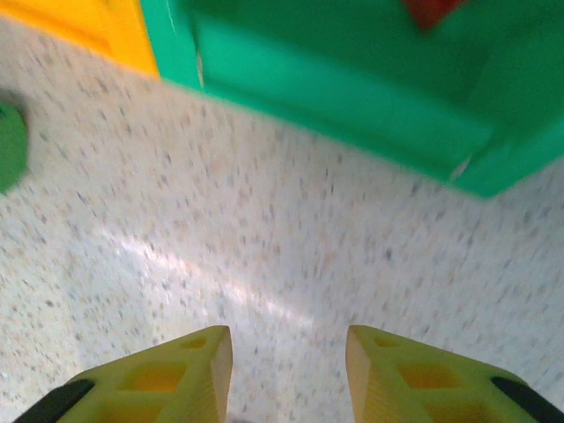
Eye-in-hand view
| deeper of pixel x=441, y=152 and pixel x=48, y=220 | pixel x=48, y=220 |
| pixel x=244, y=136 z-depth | 15.2 cm |
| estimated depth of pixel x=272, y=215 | 15.9 cm |
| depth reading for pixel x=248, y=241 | 16.3 cm |
